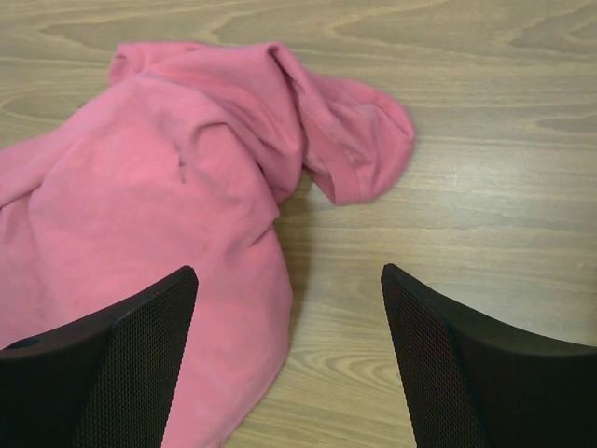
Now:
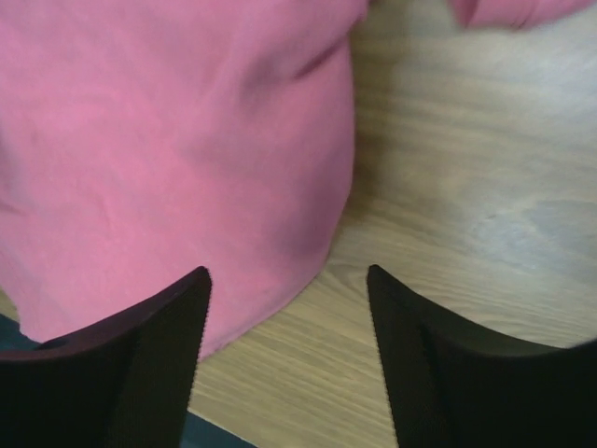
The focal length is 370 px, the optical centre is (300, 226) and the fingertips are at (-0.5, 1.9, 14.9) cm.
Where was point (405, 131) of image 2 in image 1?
[319, 260]
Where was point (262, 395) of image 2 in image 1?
out of view
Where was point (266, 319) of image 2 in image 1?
[254, 406]
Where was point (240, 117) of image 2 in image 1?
[225, 268]
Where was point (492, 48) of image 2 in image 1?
[353, 212]
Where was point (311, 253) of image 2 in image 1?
[278, 347]
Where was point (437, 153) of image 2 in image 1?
[340, 270]
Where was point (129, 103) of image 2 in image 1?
[150, 267]
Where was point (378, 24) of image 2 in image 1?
[291, 207]
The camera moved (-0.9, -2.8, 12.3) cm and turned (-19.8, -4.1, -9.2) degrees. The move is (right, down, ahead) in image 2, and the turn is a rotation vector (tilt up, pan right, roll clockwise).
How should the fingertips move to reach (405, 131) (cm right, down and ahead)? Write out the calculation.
In image 1: (319, 260)
Lens distortion: small
Corrected for the turn = (319, 260) rotated by (19.8, 4.1, 9.2) degrees = (351, 135)
Disparity in x = 351 - 405 = -54 px
Pixels from centre = 351 - 300 = 51 px
Depth = (focal length · move right - pixels from centre · move ahead) / disparity = (370 · (-0.9) - 51 · 12.3) / (-54) = (-333 - 627.3) / (-54) = -960.3 / (-54) = 17.8 cm
Right of the camera = (x - centre x) · depth / focal length = (405 - 300) · 17.8 / 370 = 5.1 cm
Down from the camera = (y - centre y) · depth / focal length = (131 - 226) · 17.8 / 370 = -4.6 cm
Offset = (right, down, depth) - fingertips = (5.1, -4.6, 17.8) - (-0.5, 1.9, 14.9) = (5.6, -6.5, 2.9) cm
Between the fingers? no
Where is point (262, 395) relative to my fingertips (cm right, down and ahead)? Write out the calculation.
In image 1: out of view, so can't triangulate
Depth by eye ≈ 27.8 cm
Right of the camera = (x - centre x) · depth / focal length = (262 - 300) · 27.8 / 370 = -2.9 cm
Down from the camera = (y - centre y) · depth / focal length = (395 - 226) · 27.8 / 370 = 12.7 cm
Offset = (right, down, depth) - fingertips = (-2.9, 12.7, 27.8) - (-0.5, 1.9, 14.9) = (-2.4, 10.8, 12.9) cm
Between the fingers? no
